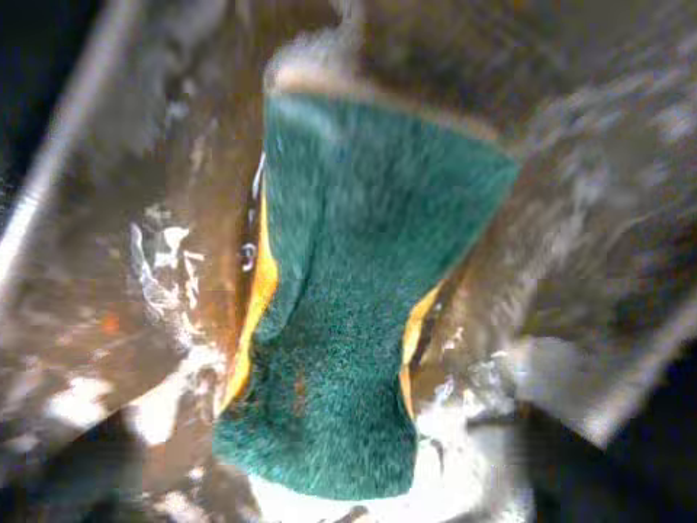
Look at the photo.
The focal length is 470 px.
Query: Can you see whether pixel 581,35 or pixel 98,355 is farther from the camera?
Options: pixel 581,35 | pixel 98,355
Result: pixel 98,355
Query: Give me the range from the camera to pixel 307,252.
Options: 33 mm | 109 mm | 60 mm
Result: 109 mm
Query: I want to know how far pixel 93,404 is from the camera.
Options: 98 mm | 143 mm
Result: 143 mm
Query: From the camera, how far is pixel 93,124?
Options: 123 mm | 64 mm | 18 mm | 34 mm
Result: 123 mm
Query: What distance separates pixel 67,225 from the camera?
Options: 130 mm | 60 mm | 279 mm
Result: 130 mm
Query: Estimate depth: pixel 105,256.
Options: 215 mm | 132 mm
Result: 132 mm
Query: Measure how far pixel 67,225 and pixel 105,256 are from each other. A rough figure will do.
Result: 13 mm
